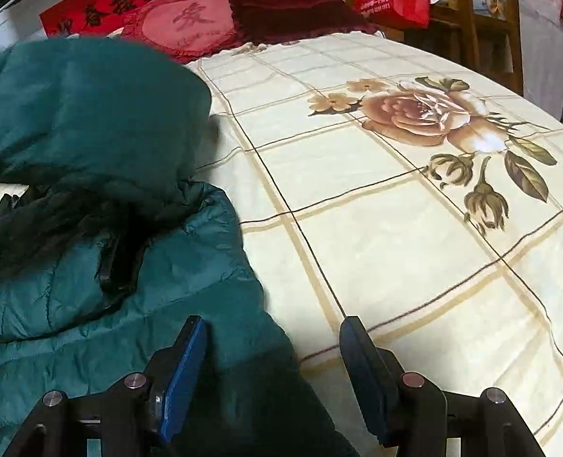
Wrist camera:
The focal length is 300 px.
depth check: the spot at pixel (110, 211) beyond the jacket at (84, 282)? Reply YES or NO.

YES

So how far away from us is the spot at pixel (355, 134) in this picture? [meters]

Close to 0.26 m.

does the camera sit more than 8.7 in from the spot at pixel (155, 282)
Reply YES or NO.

NO

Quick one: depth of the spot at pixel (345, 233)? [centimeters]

That's 18 cm.

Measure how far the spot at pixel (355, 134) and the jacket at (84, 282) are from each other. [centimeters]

It comes to 25 cm.

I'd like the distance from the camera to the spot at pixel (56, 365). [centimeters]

About 12 cm from the camera.

